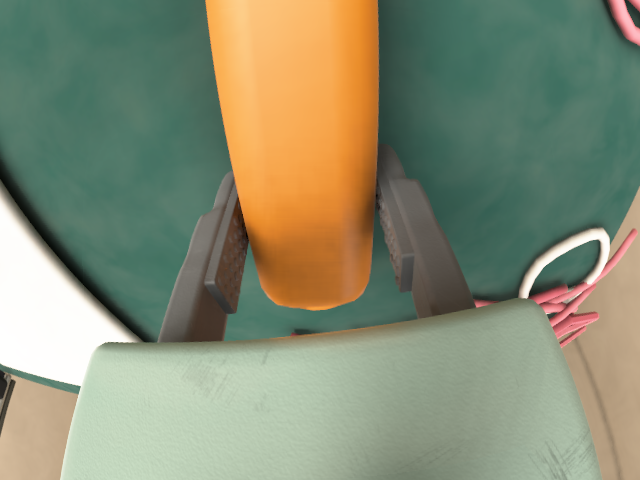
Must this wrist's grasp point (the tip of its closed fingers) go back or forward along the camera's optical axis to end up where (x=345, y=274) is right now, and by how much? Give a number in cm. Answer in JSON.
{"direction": "back", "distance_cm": 2.8}

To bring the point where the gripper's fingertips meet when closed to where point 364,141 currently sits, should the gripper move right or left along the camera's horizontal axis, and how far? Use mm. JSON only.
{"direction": "right", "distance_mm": 17}

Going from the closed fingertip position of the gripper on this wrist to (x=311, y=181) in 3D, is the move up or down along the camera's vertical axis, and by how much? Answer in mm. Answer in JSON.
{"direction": "down", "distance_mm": 20}

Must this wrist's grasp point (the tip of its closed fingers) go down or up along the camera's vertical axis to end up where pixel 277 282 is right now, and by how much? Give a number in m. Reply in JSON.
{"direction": "down", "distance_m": 0.050}

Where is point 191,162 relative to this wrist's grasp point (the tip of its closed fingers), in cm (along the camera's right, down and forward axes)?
(-5.8, -0.3, 0.7)

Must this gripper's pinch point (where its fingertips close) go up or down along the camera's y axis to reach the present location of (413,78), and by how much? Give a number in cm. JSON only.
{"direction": "up", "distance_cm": 3.3}

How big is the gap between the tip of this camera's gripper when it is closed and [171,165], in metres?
0.070

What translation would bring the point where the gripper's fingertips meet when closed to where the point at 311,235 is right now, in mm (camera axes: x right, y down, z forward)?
(2, 34, -39)

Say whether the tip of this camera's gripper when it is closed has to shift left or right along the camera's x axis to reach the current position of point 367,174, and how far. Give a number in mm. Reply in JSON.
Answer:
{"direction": "right", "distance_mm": 18}

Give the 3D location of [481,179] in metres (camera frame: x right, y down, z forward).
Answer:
(0.089, -0.033, 0.148)

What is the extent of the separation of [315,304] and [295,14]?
9.5 centimetres

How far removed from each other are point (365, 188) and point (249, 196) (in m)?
0.033

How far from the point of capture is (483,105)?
0.119 meters

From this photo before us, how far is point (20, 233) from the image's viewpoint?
0.135 metres

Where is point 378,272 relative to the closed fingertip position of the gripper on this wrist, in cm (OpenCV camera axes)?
(4.4, 5.7, 6.9)

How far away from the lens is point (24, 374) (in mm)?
516

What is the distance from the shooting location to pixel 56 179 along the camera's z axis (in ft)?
0.438

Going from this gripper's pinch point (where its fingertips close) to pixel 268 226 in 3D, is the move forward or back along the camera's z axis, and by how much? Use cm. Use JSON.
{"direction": "back", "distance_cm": 4.1}

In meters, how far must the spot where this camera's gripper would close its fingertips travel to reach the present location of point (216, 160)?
0.046
